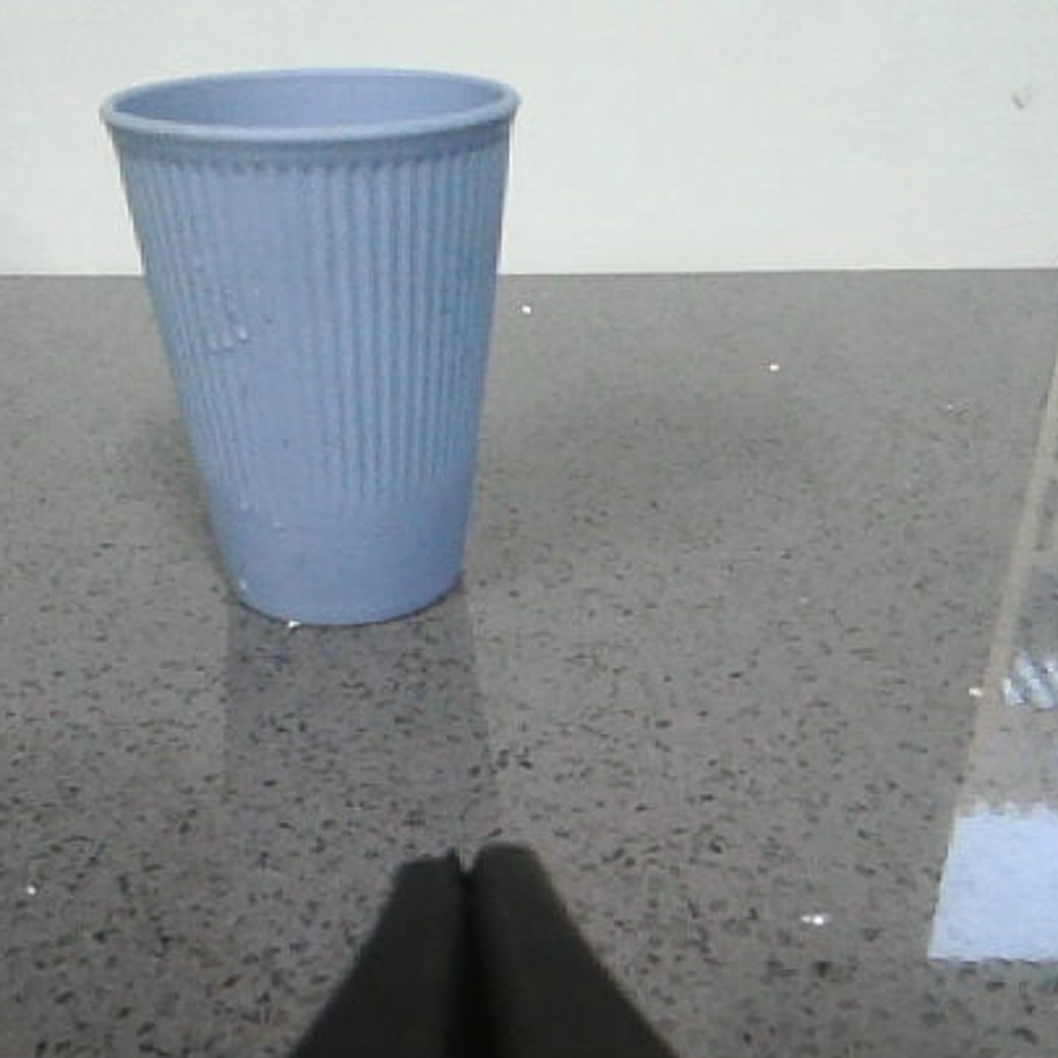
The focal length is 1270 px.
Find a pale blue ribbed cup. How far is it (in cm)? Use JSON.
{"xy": [317, 343], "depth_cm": 24.2}
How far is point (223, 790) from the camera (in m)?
0.235
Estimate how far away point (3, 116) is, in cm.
52.7
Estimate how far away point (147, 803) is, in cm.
23.2
